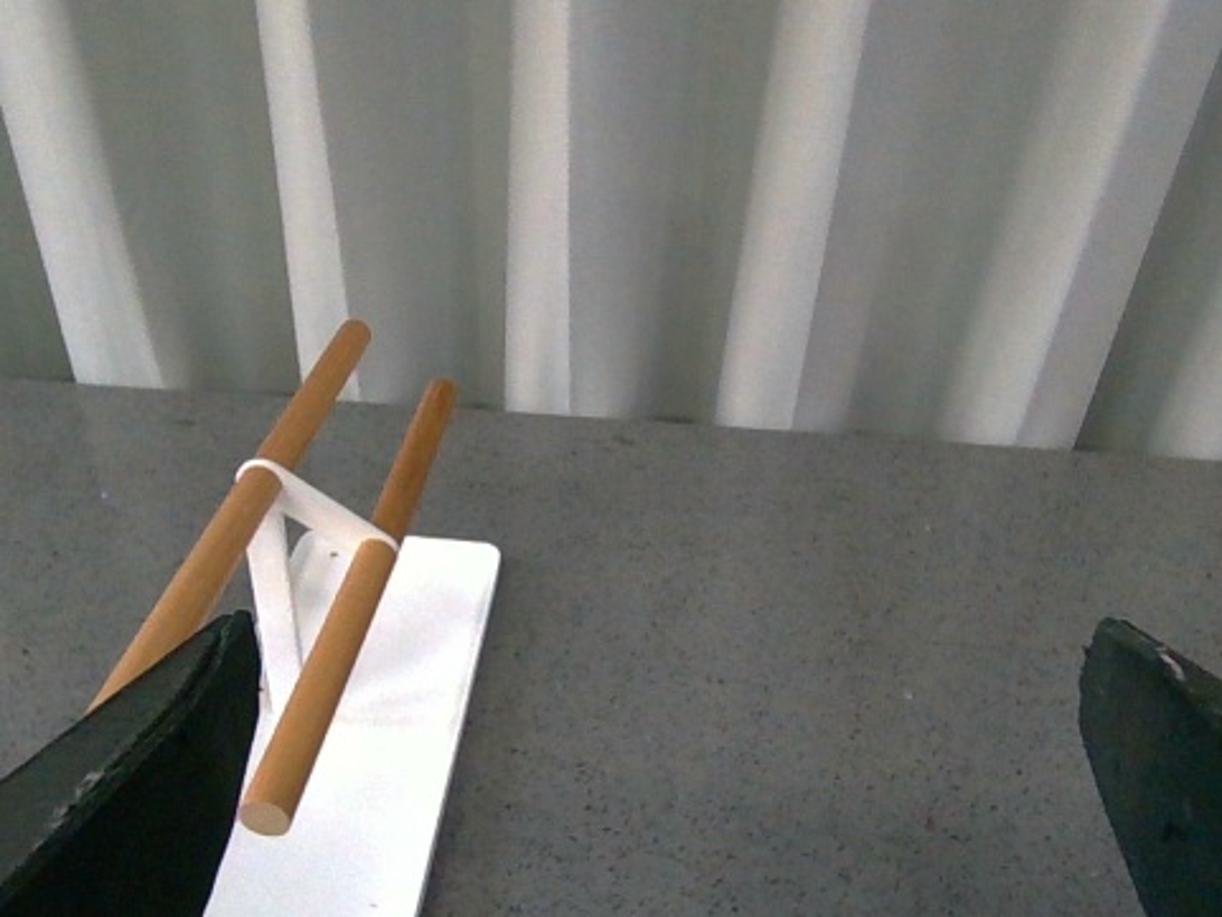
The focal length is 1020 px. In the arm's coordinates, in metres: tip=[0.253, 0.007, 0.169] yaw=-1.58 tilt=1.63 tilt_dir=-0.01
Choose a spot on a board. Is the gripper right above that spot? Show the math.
Board: pixel (369, 839)
Spot straight below the gripper: below the image
Gap right in the image ≈ -0.079 m
Gap up in the image ≈ 0.202 m
Image right, in the arm's axes = (cos(yaw), sin(yaw)) = (cos(-1.58), sin(-1.58)) = (-0.009, -1.000)
Image up, in the arm's axes = (-sin(yaw), cos(yaw)) = (1.000, -0.009)
Move = gap right * image right + gap up * image up = -0.079 * (-0.009, -1.000) + 0.202 * (1.000, -0.009) = (0.203, 0.077) m
New position = tip + move = (0.253, 0.007) + (0.203, 0.077) = (0.456, 0.084) m
Distance to move = sqrt(0.203^2 + 0.077^2) = 0.217 m
Lined up (within 0.02 m)? 0.217 >= 0.02, so no
